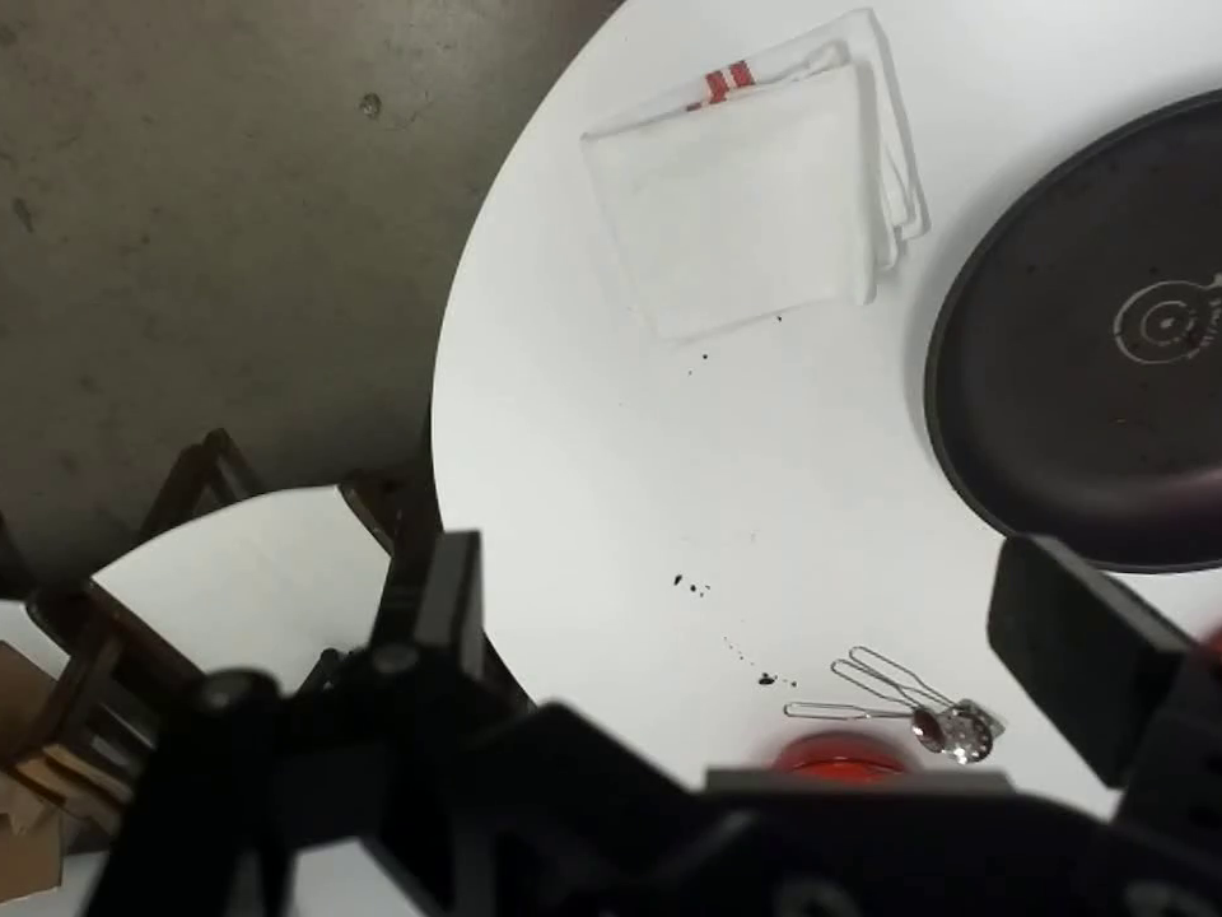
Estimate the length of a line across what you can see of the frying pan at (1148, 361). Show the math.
Physical size ≈ 28.4 cm
Edges: (1148, 115), (1148, 571)
Size in pixels = 571 − 115 = 456 px
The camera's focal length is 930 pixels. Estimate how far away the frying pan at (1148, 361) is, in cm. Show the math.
Distance from the camera = focal length × physical size / size in pixels = 930 × 28.4 / 456 = 57.9 cm
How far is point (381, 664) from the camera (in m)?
0.112
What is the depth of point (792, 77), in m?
0.539
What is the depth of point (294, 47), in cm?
126.4
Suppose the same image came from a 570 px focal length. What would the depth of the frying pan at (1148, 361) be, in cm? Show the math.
Distance from the camera = focal length × physical size / size in pixels = 570 × 28.4 / 456 = 35.5 cm
